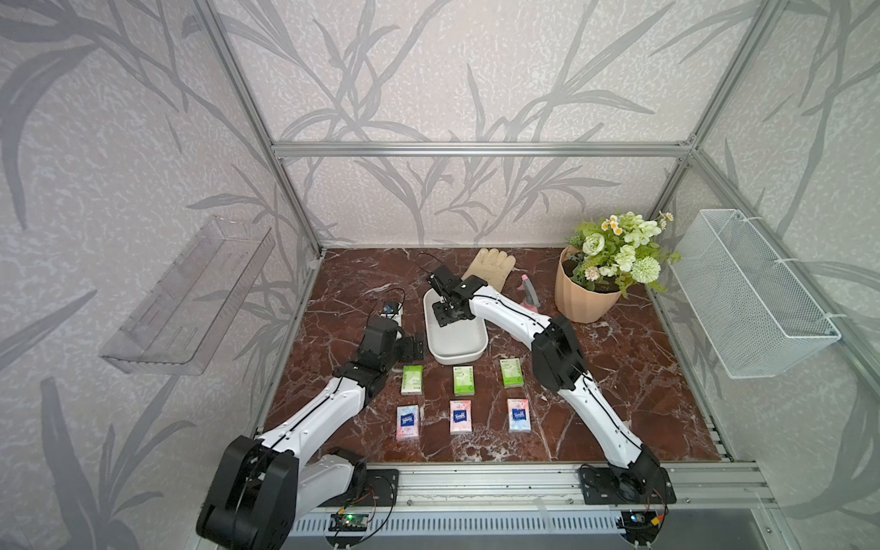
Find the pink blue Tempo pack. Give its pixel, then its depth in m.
(408, 416), 0.822 m
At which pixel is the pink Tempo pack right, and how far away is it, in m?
(460, 409), 0.836 m
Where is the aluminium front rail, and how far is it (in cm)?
(468, 488), 76.1 cm
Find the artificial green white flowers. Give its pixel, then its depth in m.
(594, 252), 0.860 m
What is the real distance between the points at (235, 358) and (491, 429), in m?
0.66
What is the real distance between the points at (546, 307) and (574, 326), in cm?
10.1
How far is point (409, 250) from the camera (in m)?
1.22
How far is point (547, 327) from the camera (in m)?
0.64
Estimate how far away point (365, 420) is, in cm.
84.8
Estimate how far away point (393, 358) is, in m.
0.73
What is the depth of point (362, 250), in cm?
123.4
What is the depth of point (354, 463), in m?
0.64
